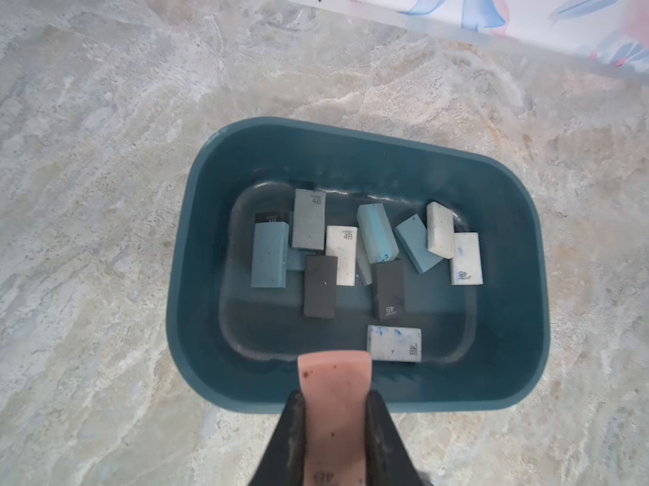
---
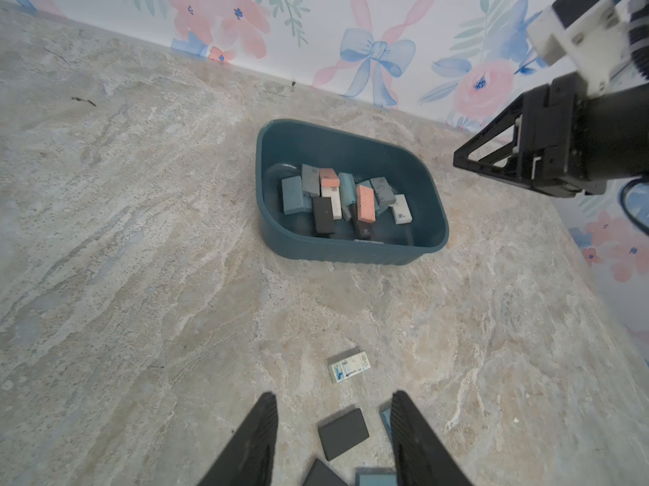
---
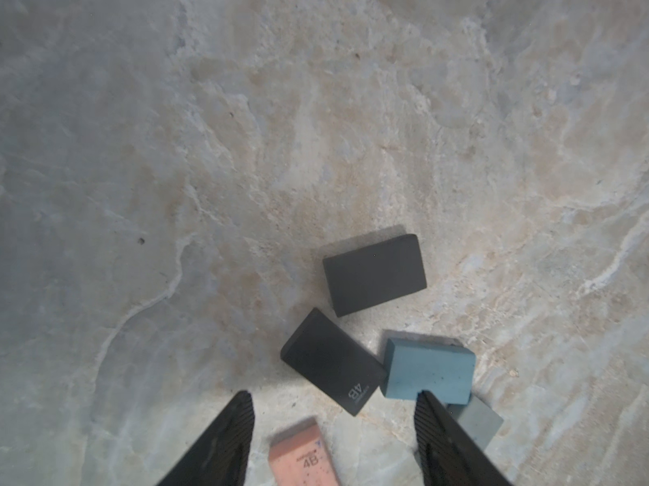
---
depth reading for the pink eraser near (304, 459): 0.122 meters
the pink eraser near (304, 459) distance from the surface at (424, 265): 0.101 meters
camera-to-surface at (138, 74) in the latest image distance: 0.111 meters
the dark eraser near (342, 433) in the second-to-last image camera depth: 0.249 meters
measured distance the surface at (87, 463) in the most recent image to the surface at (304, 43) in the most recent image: 0.191 meters
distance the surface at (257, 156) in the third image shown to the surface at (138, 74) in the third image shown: 0.052 meters
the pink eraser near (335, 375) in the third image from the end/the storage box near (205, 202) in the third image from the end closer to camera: the pink eraser
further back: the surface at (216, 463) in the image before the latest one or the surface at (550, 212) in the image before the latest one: the surface at (550, 212) in the image before the latest one
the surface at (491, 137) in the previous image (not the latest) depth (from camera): 0.238 meters
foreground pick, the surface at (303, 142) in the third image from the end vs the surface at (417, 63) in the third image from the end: the surface at (303, 142) in the third image from the end
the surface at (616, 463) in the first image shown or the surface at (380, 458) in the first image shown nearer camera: the surface at (380, 458) in the first image shown
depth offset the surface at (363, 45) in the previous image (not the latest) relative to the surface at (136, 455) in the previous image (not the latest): 0.278 meters
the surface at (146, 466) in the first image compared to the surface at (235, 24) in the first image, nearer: the surface at (146, 466) in the first image
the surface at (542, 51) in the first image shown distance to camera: 0.332 meters
